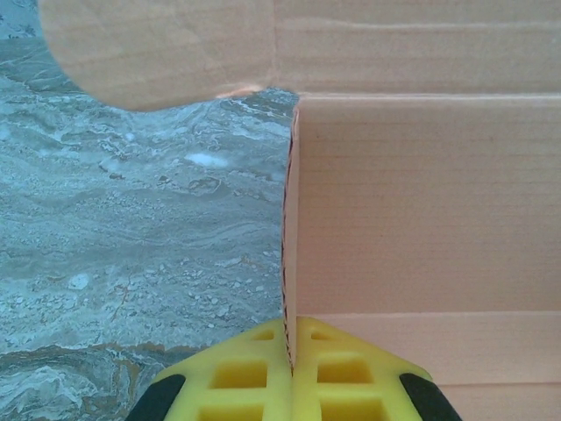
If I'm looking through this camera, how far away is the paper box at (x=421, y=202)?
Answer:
about 0.093 m
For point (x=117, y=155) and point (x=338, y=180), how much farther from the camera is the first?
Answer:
about 0.169 m
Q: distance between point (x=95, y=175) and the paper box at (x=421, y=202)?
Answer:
about 0.227 m
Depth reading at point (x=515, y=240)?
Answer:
about 0.103 m
